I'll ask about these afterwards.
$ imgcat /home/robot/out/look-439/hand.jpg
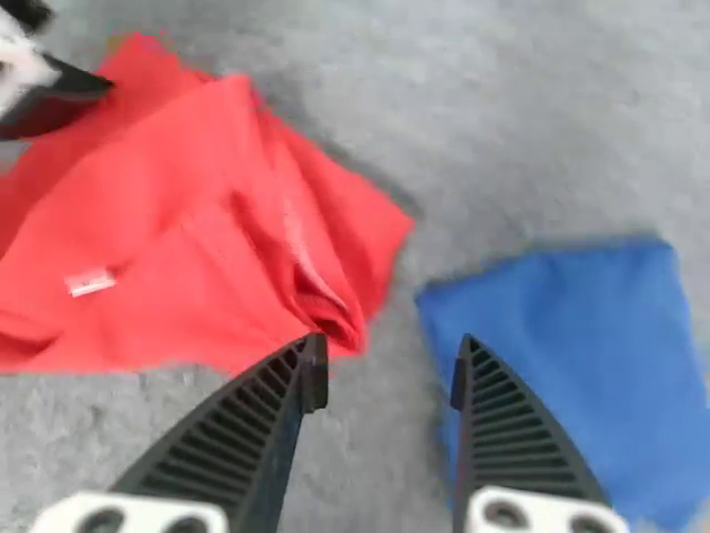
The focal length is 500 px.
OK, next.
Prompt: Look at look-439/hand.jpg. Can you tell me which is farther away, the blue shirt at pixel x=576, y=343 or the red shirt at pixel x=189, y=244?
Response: blue shirt

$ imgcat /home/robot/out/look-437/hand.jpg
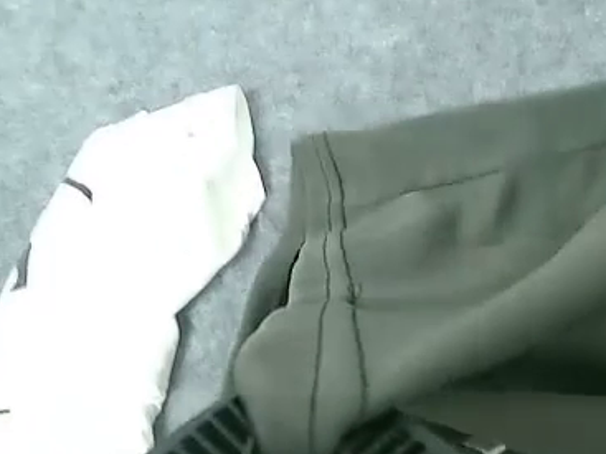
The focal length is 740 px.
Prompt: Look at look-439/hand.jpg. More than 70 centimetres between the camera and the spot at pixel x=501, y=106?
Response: no

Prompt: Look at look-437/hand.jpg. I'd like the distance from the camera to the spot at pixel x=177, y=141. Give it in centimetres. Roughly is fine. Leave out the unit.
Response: 37

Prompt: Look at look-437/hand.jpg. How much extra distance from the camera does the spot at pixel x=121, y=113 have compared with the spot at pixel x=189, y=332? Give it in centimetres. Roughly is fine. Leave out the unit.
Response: 6

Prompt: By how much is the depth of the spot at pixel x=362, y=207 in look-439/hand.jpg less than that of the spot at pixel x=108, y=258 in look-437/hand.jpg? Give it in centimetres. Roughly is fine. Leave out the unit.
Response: 11

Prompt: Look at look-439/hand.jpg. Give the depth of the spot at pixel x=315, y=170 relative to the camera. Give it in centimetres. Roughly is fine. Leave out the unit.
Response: 24

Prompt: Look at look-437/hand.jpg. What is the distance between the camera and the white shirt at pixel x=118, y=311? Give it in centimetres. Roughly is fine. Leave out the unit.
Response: 34

